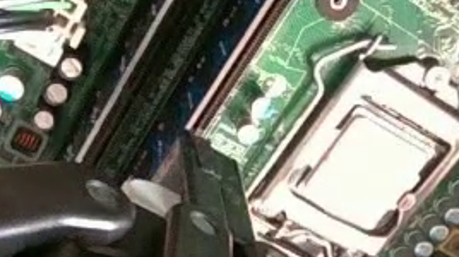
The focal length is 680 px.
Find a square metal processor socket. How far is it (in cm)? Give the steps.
Location: (372, 149)
Endpoints: (296, 234), (423, 89)
Span in the image = sqrt((423 - 296)**2 + (234 - 89)**2) = 193 px
Actual span ~ 5.9 cm
Depth = focal length * actual span / span in the image = 680 * 5.9 / 193 = 20.8 cm
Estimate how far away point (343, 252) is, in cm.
22.7
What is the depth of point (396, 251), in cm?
22.7
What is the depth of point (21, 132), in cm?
20.1
